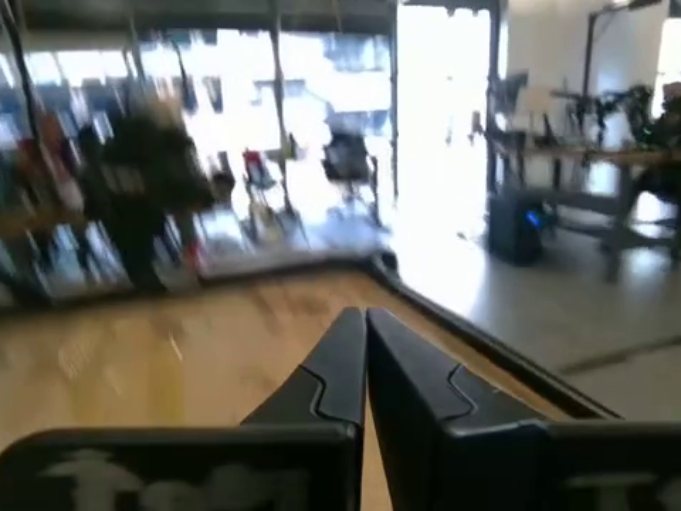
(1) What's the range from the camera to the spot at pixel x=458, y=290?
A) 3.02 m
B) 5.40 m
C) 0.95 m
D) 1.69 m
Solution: A) 3.02 m
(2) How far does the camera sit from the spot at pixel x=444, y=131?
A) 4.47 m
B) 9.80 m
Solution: A) 4.47 m
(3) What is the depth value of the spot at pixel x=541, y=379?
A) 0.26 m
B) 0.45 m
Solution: B) 0.45 m
